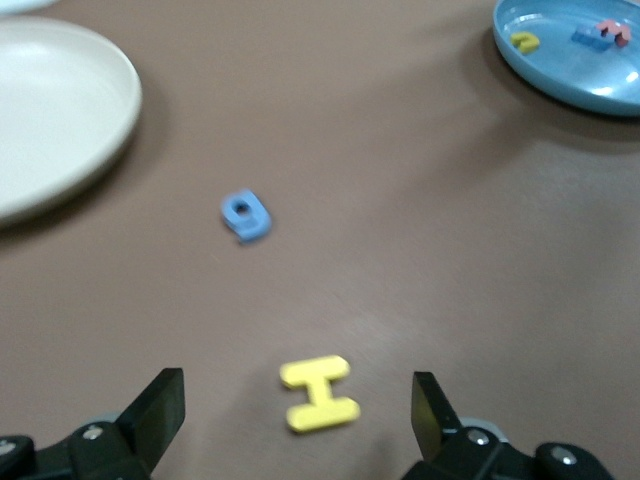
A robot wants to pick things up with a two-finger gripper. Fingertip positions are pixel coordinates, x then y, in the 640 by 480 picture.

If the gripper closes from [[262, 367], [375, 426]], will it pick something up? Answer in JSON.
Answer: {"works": true}

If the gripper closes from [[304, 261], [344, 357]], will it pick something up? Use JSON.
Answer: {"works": false, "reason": "finger_hits_object"}

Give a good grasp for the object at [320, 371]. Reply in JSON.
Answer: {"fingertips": [[263, 404], [370, 385]]}

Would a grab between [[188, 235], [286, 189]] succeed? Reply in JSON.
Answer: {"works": true}

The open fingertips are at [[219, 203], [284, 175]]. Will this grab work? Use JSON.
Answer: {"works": false, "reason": "slips"}

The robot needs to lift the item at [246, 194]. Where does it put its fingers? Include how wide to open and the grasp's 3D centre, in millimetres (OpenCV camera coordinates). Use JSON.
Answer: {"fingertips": [[212, 235], [277, 204]], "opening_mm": 45, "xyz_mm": [-48, -15, 242]}

